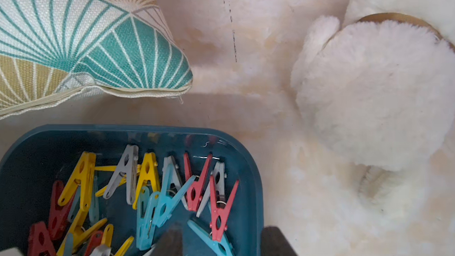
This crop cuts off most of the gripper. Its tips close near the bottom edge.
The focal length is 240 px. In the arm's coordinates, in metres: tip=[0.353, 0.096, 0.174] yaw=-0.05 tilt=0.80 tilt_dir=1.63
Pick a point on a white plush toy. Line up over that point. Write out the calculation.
White plush toy: at (378, 88)
Going straight down, the gripper lands at: (235, 218)
Gap right in the image ≈ 0.106 m
Gap up in the image ≈ 0.087 m
Image right, in the arm's axes = (cos(yaw), sin(yaw)) = (cos(-0.05), sin(-0.05)) = (0.999, -0.050)
Image up, in the arm's axes = (-sin(yaw), cos(yaw)) = (0.050, 0.999)
Move = gap right · image right + gap up · image up = 0.106 · (0.999, -0.050) + 0.087 · (0.050, 0.999) = (0.110, 0.082) m
Goal = tip + move = (0.353, 0.096) + (0.110, 0.082) = (0.463, 0.178) m
Distance to move = √(0.110² + 0.082²) = 0.137 m
Lined up already (within 0.02 m)? 0.137 ≥ 0.02, so no
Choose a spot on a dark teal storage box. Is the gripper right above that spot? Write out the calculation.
Dark teal storage box: at (26, 168)
Going straight down, the gripper lands at: (235, 218)
Gap right in the image ≈ -0.211 m
Gap up in the image ≈ 0.042 m
Image right, in the arm's axes = (cos(yaw), sin(yaw)) = (cos(-0.05), sin(-0.05)) = (0.999, -0.050)
Image up, in the arm's axes = (-sin(yaw), cos(yaw)) = (0.050, 0.999)
Move = gap right · image right + gap up · image up = -0.211 · (0.999, -0.050) + 0.042 · (0.050, 0.999) = (-0.209, 0.053) m
Goal = tip + move = (0.353, 0.096) + (-0.209, 0.053) = (0.144, 0.149) m
Distance to move = √((-0.209)² + 0.053²) = 0.216 m
Lined up (within 0.02 m)? 0.216 ≥ 0.02, so no
